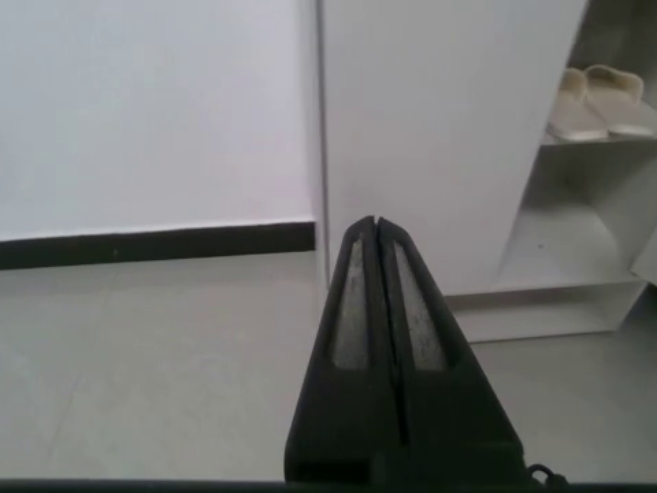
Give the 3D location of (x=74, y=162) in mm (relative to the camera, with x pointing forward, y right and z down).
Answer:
(642, -363, -120)

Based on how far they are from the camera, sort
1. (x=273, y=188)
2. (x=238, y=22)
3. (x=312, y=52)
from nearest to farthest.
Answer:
(x=312, y=52) → (x=238, y=22) → (x=273, y=188)

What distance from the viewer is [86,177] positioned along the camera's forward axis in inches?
25.95

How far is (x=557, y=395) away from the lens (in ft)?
1.957

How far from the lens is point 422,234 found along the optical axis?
1.616ft

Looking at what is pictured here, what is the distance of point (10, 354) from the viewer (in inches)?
25.26

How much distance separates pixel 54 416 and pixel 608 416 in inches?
28.64

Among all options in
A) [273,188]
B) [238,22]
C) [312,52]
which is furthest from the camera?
[273,188]

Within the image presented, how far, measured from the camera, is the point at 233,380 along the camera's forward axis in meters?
0.612

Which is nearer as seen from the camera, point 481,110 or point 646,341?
point 481,110

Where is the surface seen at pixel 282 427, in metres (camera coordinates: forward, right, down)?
(0.567, -0.059, 0.231)

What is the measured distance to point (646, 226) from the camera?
0.547 meters

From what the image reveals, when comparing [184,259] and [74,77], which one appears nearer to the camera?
[74,77]

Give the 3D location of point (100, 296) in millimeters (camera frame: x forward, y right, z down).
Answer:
(704, -358, 78)

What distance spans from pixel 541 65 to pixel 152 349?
59.4 centimetres

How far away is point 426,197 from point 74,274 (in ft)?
1.946

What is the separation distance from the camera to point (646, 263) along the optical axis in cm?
54.8

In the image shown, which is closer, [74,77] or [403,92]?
[403,92]

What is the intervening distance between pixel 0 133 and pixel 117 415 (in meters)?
0.410

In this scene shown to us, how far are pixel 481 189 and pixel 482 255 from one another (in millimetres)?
100

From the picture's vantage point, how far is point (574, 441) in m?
0.552

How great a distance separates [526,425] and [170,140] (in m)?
0.617

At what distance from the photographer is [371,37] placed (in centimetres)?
34.8
